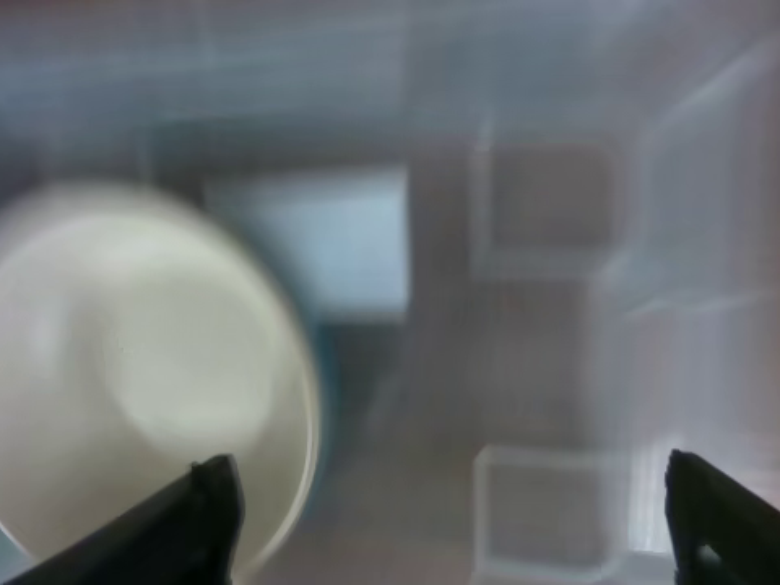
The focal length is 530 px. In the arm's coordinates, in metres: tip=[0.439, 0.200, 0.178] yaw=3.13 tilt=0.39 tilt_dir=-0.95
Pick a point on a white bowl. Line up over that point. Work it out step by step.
White bowl: at (125, 366)
Spot straight below the gripper: (527, 318)
Offset right in the image ≈ -0.230 m
Offset up in the image ≈ -0.037 m
Image right, in the arm's axes = (cos(yaw), sin(yaw)) = (cos(3.13), sin(3.13)) = (-1.000, 0.012)
Image up, in the arm's axes = (-sin(yaw), cos(yaw)) = (-0.012, -1.000)
Move = offset right * image right + offset up * image up = -0.230 * (-1.000, 0.012) + (-0.037) * (-0.012, -1.000) = (0.230, 0.034) m
Target = tip + move = (0.439, 0.200) + (0.230, 0.034) = (0.669, 0.234) m
Distance to move = sqrt(0.230^2 + 0.034^2) = 0.232 m
Already lined up (within 0.02 m)? 0.232 >= 0.02, so no
